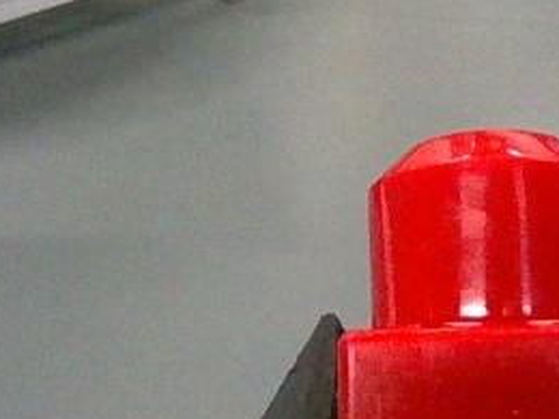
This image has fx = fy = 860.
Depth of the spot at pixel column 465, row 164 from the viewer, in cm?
8.3
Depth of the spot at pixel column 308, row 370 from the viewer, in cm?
8.9
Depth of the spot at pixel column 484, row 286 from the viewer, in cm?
7.9
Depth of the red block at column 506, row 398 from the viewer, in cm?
7.2
